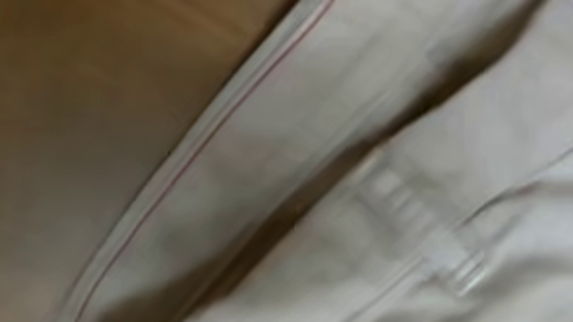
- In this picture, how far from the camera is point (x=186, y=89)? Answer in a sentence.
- Measured from the camera, point (x=186, y=89) is 0.207 metres away.
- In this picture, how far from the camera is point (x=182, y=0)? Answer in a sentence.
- Measured from the camera, point (x=182, y=0) is 0.198 metres away.
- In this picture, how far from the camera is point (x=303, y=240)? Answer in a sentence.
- Measured from the camera, point (x=303, y=240) is 0.224 metres away.
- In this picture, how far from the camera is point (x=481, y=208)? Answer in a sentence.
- Measured from the camera, point (x=481, y=208) is 0.220 metres away.
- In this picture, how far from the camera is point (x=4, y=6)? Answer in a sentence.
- Measured from the camera, point (x=4, y=6) is 0.199 metres away.
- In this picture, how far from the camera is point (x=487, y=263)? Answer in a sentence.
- Measured from the camera, point (x=487, y=263) is 0.227 metres away.
